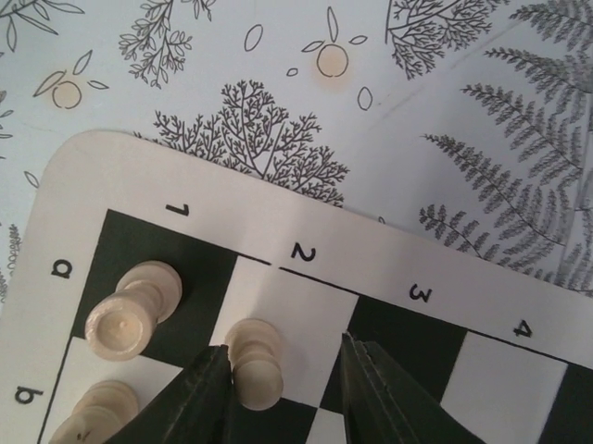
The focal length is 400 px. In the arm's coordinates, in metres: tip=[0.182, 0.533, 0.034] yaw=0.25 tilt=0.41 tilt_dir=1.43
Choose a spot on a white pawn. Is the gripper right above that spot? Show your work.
White pawn: at (107, 407)
Where the gripper would land: (285, 340)
Offset right in the image ≈ -0.048 m
Offset up in the image ≈ -0.013 m
Image right, in the arm's axes = (cos(yaw), sin(yaw)) = (cos(0.25), sin(0.25)) = (0.969, 0.247)
Image up, in the arm's axes = (-sin(yaw), cos(yaw)) = (-0.247, 0.969)
Move = offset right × image right + offset up × image up = -0.048 × (0.969, 0.247) + (-0.013) × (-0.247, 0.969) = (-0.043, -0.024) m
New position = tip + move = (0.182, 0.533) + (-0.043, -0.024) = (0.139, 0.509) m
Distance to move = √((-0.043)² + (-0.024)²) = 0.049 m
Lined up (within 0.02 m)? 0.049 ≥ 0.02, so no
